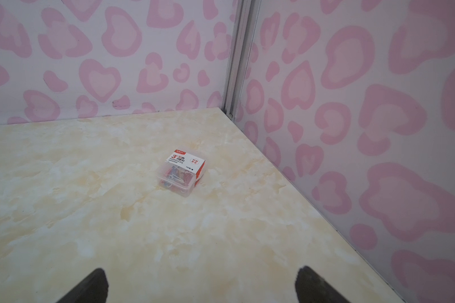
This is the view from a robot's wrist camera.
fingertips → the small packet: 17.1 cm
